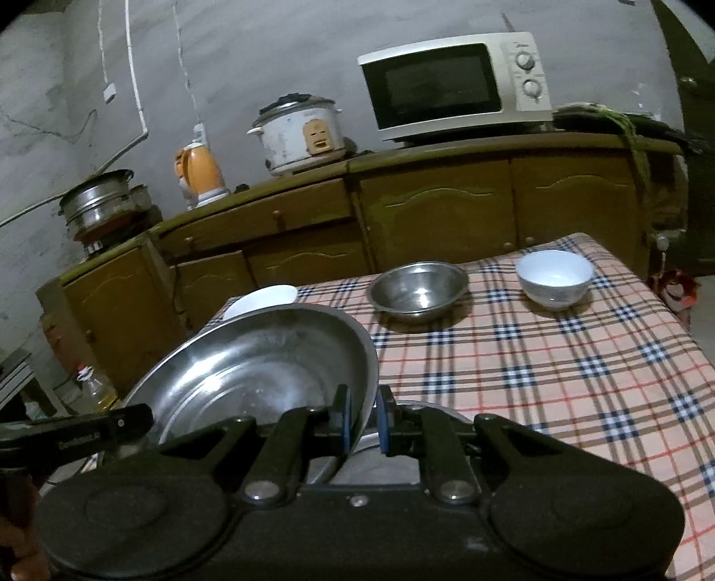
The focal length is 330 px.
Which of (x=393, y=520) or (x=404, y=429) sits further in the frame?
(x=404, y=429)

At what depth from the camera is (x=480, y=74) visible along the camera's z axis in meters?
0.618

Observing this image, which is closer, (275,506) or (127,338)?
(275,506)

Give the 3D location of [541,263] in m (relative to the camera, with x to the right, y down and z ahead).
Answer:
(0.306, -0.083, 0.495)

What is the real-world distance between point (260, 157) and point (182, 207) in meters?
0.555

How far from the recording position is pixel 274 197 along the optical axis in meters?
0.828

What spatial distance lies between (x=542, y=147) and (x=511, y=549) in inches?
31.85

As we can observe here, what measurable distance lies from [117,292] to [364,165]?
986 millimetres

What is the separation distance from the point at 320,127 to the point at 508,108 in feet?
1.806

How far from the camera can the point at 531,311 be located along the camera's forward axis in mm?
476

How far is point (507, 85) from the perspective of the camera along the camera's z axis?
607 mm

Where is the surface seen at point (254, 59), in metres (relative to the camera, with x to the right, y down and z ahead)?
(-0.443, -1.076, 1.057)

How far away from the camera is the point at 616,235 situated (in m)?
0.643

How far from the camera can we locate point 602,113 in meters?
0.527

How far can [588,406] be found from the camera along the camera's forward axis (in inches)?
11.37

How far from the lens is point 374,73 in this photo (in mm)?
683

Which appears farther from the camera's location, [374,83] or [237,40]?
[237,40]

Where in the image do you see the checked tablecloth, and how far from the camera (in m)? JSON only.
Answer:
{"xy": [558, 366], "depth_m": 0.358}
